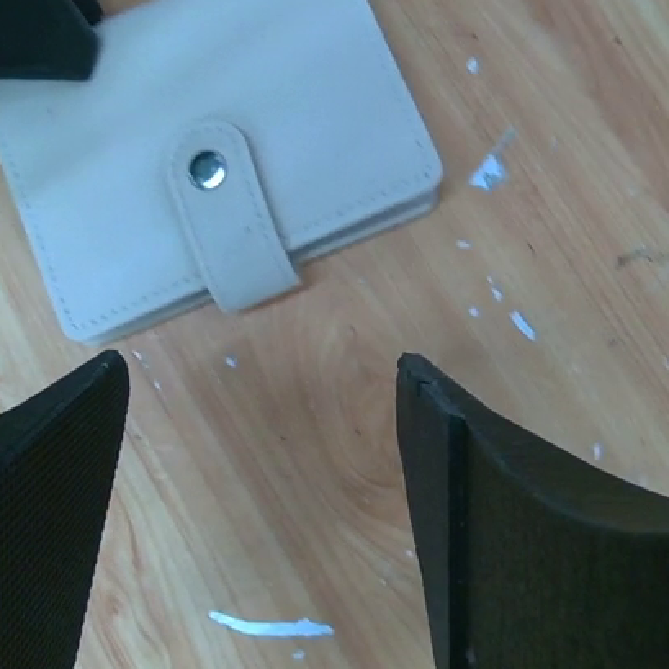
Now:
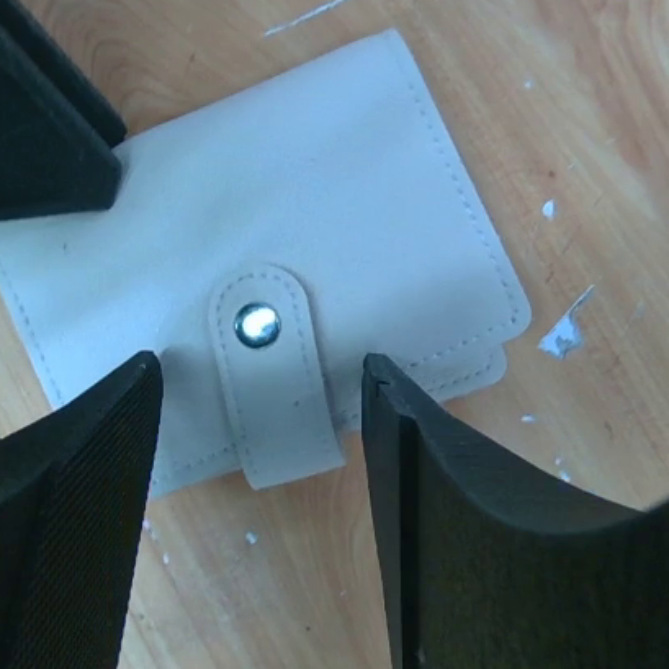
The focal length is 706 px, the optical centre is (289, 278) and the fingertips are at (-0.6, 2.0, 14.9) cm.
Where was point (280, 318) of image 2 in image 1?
[226, 161]
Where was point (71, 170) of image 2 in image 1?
[54, 38]
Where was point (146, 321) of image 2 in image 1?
[118, 174]
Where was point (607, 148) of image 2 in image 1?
[520, 12]
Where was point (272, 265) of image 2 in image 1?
[219, 120]
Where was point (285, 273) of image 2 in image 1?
[229, 125]
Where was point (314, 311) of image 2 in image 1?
[255, 156]
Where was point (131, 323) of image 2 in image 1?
[106, 175]
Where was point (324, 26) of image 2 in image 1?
out of view
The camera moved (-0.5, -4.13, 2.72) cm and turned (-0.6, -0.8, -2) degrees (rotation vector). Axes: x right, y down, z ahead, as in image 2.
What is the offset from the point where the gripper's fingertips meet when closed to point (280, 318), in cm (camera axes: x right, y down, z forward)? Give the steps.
Match in image 1: (226, 161)
Lens distortion: small
Without the rotation = (226, 161) rotated by (0.6, 0.8, 2) degrees = (240, 152)
Parallax in y = 152 - 318 = -166 px
Pixels from centre = 152 - 278 = -126 px
Depth = (focal length × move down - pixels from centre × move ahead) / parallax = (706 × (-4.13) - (-126) × 2.72) / (-166) = (-2915.78 - (-342.72)) / (-166) = -2573.06 / (-166) = 15.5 cm
Right of the camera = (x - centre x) × depth / focal length = (280 - 289) × 15.5 / 706 = -0.2 cm
Down from the camera = (y - centre y) × depth / focal length = (318 - 278) × 15.5 / 706 = 0.9 cm
From the fingertips = (right, down, depth) - fingertips = (-0.2, 0.9, 15.5) - (-0.6, 2.0, 14.9) = (0.4, -1.1, 0.6) cm
If I closed now, would that point be between the fingertips? maybe
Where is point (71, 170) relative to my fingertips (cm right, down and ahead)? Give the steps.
Match in image 1: (54, 38)
Lens distortion: small
Without the rotation = (54, 38) rotated by (0.6, 0.8, 2) degrees = (73, 23)
Parallax in y = 23 - 170 = -147 px
Pixels from centre = 23 - 278 = -255 px
Depth = (focal length × move down - pixels from centre × move ahead) / parallax = (706 × (-4.13) - (-255) × 2.72) / (-147) = (-2915.78 - (-693.6)) / (-147) = -2222.18 / (-147) = 15.1 cm
Right of the camera = (x - centre x) × depth / focal length = (71 - 289) × 15.1 / 706 = -4.7 cm
Down from the camera = (y - centre y) × depth / focal length = (170 - 278) × 15.1 / 706 = -2.3 cm
From the fingertips = (right, down, depth) - fingertips = (-4.7, -2.3, 15.1) - (-0.6, 2.0, 14.9) = (-4.1, -4.3, 0.2) cm
If I closed now, would that point be between the fingertips? no
